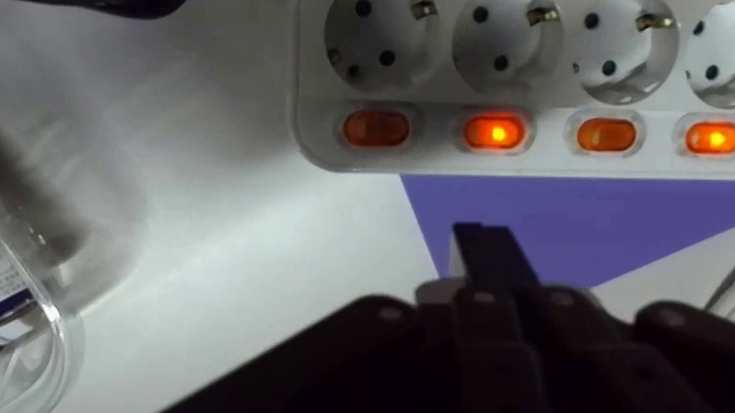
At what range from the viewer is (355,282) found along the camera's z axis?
0.29m

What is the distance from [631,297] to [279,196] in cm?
16.6

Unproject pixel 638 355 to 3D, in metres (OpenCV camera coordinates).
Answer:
(0.041, 0.023, 0.103)

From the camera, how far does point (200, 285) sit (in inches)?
10.94

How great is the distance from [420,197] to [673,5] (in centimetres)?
11.5

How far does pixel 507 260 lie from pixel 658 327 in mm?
36

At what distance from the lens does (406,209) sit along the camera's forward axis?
0.28 m

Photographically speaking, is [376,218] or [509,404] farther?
[376,218]

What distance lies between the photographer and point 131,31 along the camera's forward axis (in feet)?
0.81

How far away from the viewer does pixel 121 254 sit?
26.9cm

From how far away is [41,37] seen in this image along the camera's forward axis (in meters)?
0.24

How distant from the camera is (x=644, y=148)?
24.7cm

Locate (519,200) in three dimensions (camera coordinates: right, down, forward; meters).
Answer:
(0.064, -0.003, 0.285)

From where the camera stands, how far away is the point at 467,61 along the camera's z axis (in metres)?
0.24

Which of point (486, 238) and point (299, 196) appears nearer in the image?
point (486, 238)

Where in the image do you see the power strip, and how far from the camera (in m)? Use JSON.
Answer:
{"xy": [659, 122], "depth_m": 0.245}

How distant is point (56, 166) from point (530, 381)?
0.708 feet

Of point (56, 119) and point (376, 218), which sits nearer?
point (56, 119)
